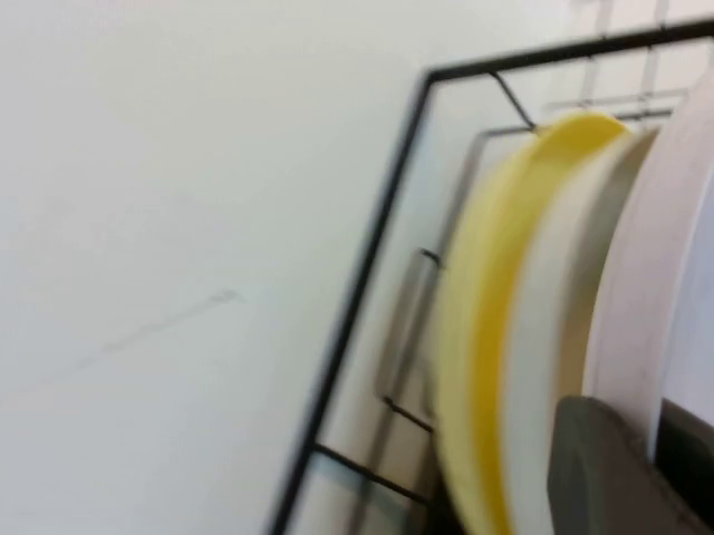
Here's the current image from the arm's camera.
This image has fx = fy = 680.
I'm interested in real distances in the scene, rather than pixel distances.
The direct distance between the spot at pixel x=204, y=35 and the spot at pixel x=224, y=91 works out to 2 cm.
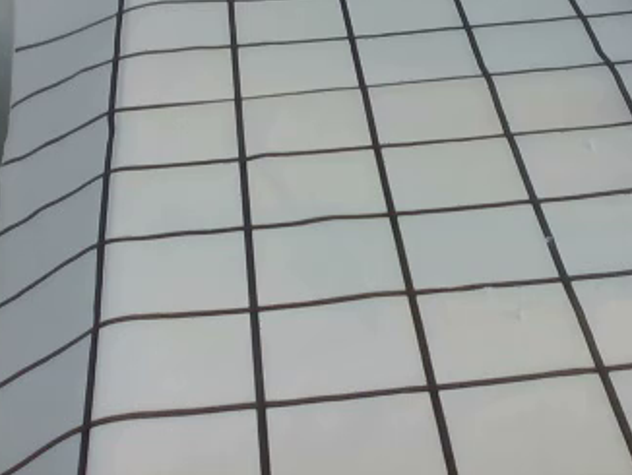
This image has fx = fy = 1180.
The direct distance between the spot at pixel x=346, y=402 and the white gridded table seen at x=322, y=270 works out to 6 cm.
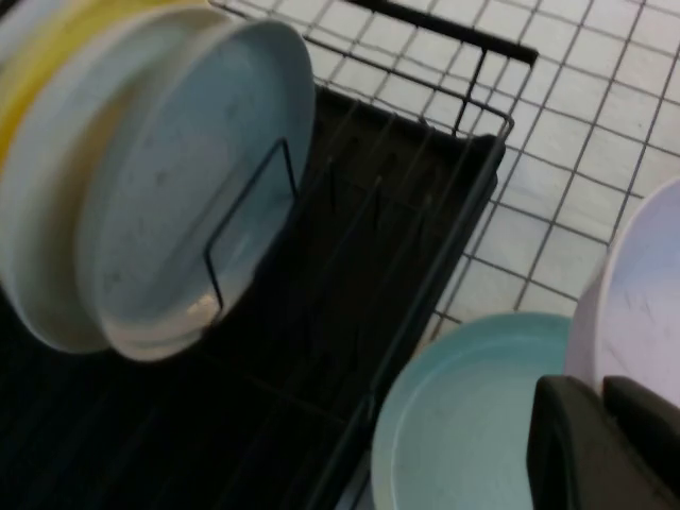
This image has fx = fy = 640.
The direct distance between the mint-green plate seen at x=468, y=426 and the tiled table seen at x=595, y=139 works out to 26 cm.
